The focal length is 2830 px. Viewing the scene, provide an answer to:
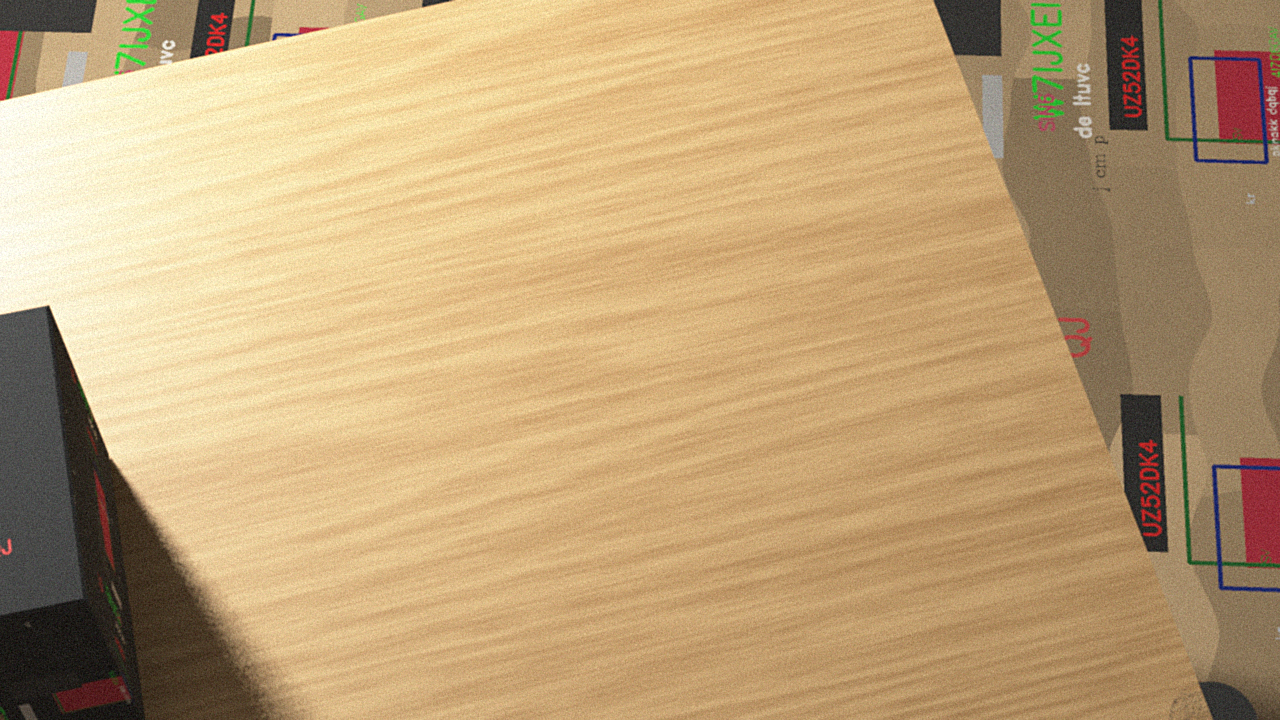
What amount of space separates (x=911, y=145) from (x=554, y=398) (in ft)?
0.395

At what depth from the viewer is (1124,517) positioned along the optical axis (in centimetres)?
69.6

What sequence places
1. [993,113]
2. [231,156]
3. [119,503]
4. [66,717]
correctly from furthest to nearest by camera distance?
[993,113] > [231,156] > [119,503] > [66,717]

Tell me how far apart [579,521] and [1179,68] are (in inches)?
28.32

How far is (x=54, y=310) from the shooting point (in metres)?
0.733

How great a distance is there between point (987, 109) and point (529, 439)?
2.181 ft

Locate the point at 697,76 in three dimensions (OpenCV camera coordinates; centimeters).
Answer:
(1.6, -7.7, 76.5)

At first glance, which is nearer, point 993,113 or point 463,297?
point 463,297

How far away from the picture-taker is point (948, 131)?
0.754m

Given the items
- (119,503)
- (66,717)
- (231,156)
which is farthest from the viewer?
(231,156)

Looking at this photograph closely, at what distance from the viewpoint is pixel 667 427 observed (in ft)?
2.335

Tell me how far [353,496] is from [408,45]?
0.138 m

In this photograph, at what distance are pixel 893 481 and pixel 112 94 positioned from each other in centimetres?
23.8

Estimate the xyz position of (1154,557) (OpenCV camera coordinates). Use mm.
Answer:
(221, 85, 1215)

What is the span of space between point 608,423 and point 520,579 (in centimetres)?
4.8

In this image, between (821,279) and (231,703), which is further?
(821,279)

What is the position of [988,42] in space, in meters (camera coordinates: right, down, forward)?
(0.166, -0.152, 1.352)

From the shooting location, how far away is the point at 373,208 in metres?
0.746

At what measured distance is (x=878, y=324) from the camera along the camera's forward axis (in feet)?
2.379

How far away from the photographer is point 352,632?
2.250 feet

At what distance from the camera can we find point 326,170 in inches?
29.64

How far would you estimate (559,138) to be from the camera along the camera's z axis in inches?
29.77
